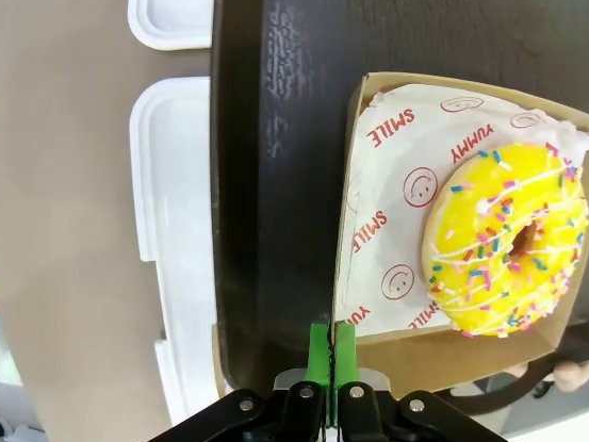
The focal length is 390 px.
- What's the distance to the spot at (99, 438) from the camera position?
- The depth is 478 millimeters.
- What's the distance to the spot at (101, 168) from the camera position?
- The depth is 376 millimeters.
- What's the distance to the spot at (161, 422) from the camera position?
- The depth is 471 millimeters.
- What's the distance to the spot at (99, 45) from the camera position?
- The depth is 340 millimeters.
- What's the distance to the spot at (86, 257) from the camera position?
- The depth is 401 millimeters.
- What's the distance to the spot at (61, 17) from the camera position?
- The depth is 326 millimeters.
